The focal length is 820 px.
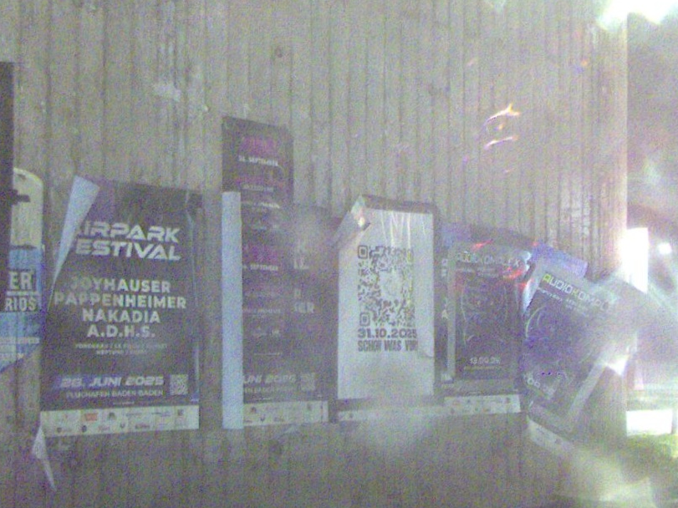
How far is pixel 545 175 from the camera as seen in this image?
172 inches

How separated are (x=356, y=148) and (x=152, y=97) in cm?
99

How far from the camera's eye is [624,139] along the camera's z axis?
4855 mm

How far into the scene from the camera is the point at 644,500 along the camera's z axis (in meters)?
7.16

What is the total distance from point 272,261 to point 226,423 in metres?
0.64

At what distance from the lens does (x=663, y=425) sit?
1306 centimetres

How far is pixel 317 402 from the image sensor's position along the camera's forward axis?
3.33 metres

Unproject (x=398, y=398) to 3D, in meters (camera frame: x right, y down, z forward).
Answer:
(0.25, 0.60, 3.56)

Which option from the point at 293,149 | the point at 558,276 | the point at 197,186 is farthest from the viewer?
the point at 558,276

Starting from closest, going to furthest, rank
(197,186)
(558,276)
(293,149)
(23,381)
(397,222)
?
(23,381)
(197,186)
(293,149)
(397,222)
(558,276)

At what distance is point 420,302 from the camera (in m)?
3.70

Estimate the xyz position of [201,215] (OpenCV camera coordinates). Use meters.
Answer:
(-0.51, -0.13, 3.02)

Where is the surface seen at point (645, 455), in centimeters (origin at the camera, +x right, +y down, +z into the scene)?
(346, 223, 980)

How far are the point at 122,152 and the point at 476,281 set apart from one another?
1.86 m

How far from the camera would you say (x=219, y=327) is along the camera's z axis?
118 inches

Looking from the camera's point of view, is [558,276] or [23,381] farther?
[558,276]

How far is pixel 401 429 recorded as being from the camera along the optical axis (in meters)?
3.62

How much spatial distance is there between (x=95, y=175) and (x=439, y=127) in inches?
67.3

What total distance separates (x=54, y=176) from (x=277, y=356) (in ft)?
3.50

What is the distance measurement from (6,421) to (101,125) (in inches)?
40.0

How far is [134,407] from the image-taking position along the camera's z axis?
2784mm

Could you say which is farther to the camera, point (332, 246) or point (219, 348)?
point (332, 246)

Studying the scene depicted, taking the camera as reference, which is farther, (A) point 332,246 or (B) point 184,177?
(A) point 332,246
